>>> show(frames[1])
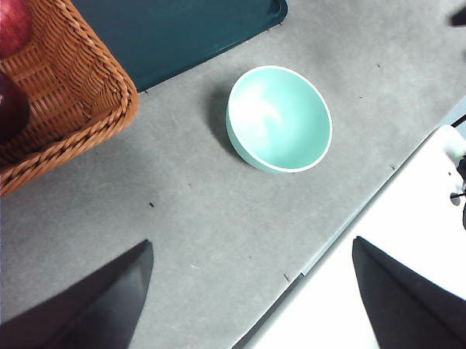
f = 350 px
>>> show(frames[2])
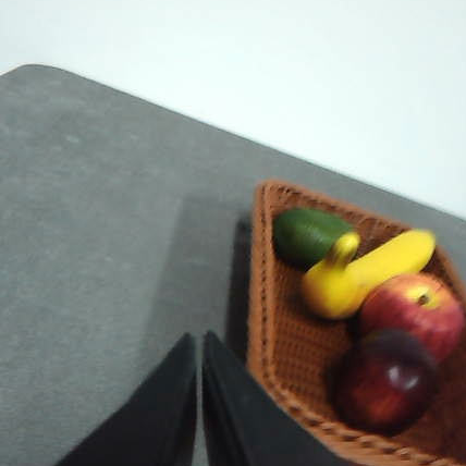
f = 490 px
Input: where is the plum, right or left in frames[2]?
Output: right
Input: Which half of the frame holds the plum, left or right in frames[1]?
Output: left
